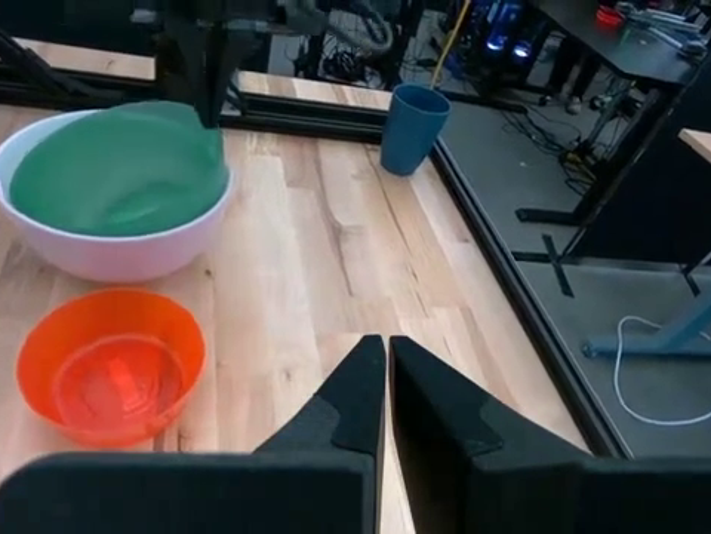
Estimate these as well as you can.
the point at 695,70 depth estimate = 1.78 meters.
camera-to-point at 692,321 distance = 1.92 meters.
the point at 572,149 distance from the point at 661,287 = 1.34 meters.
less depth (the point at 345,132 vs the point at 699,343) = The point at 345,132.
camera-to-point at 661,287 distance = 2.47 meters.
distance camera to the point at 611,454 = 0.41 meters.
